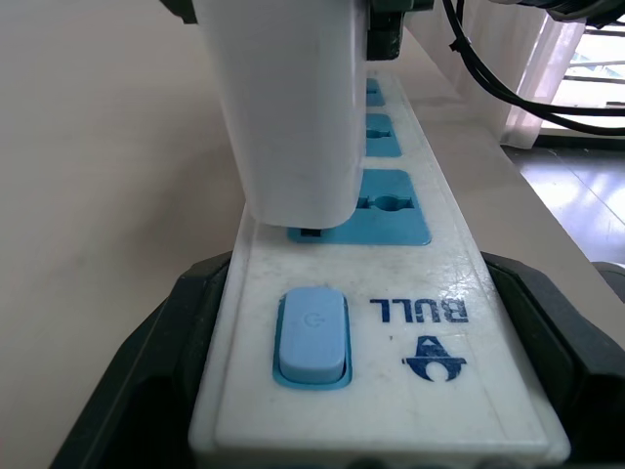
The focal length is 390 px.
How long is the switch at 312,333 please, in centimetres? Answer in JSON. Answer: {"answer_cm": 1.7}
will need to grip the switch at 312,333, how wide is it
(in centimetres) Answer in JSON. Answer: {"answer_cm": 1.1}
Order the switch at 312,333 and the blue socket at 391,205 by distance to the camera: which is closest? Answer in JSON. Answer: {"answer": "switch"}
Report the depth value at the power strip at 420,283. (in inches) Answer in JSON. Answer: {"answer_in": 3.0}
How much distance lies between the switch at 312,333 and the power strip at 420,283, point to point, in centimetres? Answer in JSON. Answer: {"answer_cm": 2.6}
